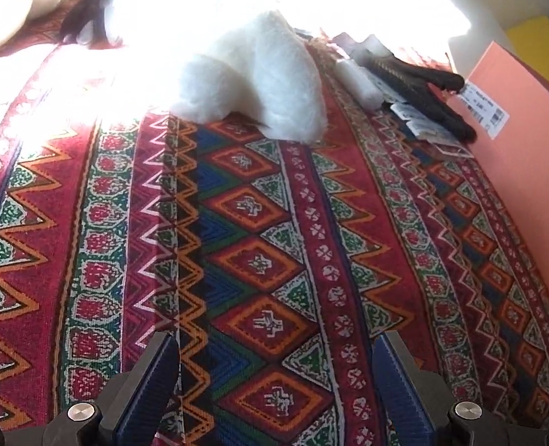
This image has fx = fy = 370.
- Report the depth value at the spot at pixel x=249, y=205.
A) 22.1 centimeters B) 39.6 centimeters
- A
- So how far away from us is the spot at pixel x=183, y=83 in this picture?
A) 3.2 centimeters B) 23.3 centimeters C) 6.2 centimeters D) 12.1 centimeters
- B
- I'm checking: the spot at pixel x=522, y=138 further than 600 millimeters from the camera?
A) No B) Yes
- A
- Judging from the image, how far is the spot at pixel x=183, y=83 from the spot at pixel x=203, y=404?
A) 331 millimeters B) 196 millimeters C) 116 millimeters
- B
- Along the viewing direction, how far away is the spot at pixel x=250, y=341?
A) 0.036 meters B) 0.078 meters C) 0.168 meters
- C
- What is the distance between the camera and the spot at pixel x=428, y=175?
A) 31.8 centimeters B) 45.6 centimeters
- A
